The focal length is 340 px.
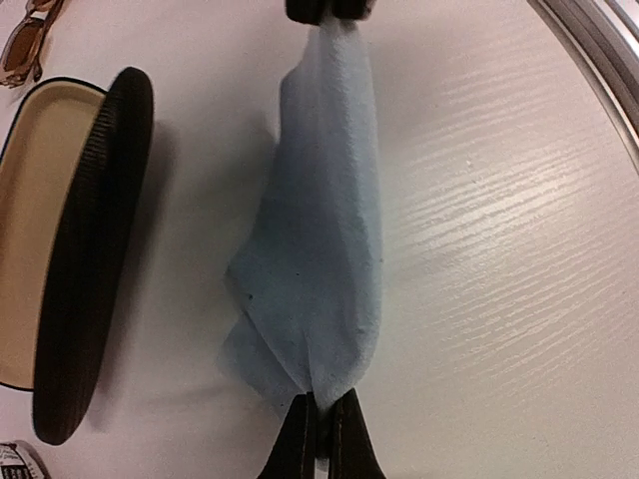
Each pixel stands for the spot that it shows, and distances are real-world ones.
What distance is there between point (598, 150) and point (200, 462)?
0.22 m

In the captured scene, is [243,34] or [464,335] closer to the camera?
[464,335]

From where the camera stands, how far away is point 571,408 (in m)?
0.09

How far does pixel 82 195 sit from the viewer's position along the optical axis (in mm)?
92

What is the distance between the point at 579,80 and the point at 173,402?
9.24 inches

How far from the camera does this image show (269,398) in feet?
0.39

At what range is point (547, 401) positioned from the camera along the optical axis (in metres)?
0.10

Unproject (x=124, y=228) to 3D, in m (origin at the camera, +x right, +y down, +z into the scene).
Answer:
(-0.072, -0.002, 0.118)

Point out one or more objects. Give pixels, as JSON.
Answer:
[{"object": "metal rail", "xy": [599, 50]}, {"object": "pale blue cloth", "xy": [319, 230]}]

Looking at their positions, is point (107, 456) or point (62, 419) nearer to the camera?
point (62, 419)

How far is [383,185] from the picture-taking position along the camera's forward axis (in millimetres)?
124

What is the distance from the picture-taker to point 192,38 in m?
0.16

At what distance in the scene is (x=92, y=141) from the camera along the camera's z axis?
92 mm

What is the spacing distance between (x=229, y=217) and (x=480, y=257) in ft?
0.32

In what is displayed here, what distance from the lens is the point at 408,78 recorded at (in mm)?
129

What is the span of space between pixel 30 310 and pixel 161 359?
7.5 cm

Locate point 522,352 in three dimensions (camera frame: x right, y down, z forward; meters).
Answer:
(0.078, 0.043, 0.102)

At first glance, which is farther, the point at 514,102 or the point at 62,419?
the point at 514,102
